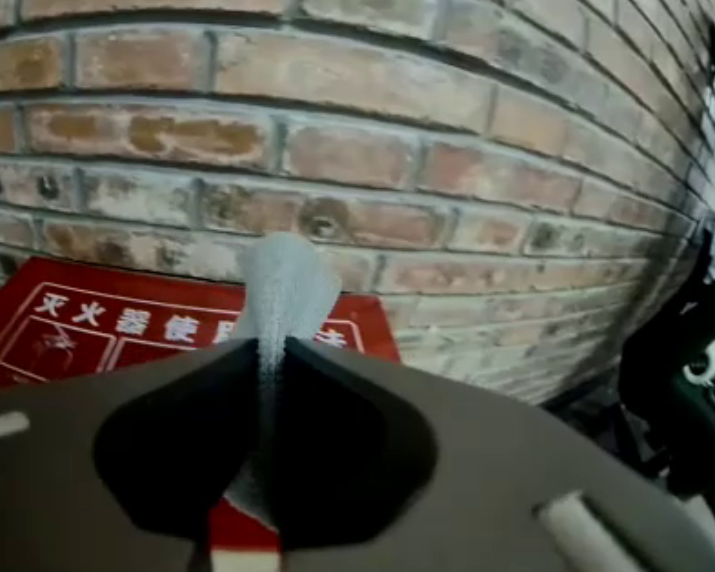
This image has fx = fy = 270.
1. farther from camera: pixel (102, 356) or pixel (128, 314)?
Between pixel (102, 356) and pixel (128, 314), the object deeper in the scene is pixel (128, 314).
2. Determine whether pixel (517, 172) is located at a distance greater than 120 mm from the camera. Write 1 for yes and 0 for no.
1
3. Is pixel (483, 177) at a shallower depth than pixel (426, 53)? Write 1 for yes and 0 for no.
0
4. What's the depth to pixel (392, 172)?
From where the picture was taken, pixel (392, 172) is about 229 mm away.
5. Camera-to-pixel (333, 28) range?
Looking through the camera, pixel (333, 28) is about 142 mm away.
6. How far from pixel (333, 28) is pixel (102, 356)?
The direct distance between pixel (102, 356) and pixel (333, 28) works out to 292 mm.
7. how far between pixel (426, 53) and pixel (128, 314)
The vector from pixel (426, 53) to pixel (128, 314) has a length of 318 mm.
